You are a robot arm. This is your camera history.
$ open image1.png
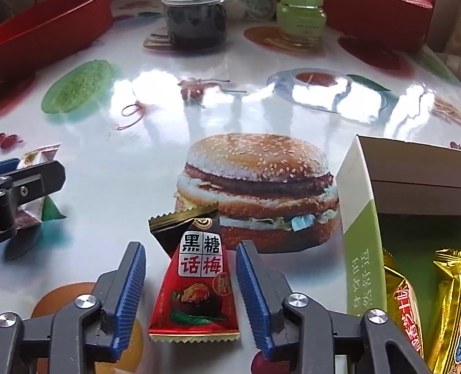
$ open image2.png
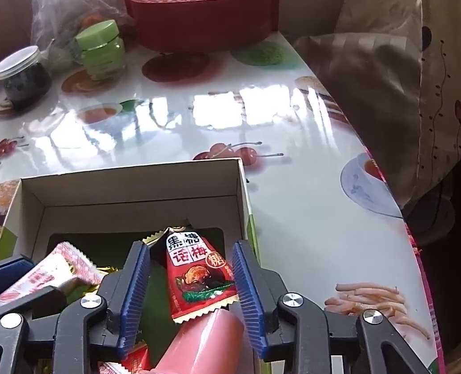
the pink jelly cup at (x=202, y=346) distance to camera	3.8 inches
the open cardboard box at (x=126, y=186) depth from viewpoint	6.2 inches
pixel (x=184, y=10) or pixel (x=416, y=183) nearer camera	pixel (x=184, y=10)
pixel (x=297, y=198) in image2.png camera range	7.1 inches
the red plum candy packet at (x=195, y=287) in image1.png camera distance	4.0 inches
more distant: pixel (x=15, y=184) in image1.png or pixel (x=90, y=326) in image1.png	pixel (x=15, y=184) in image1.png
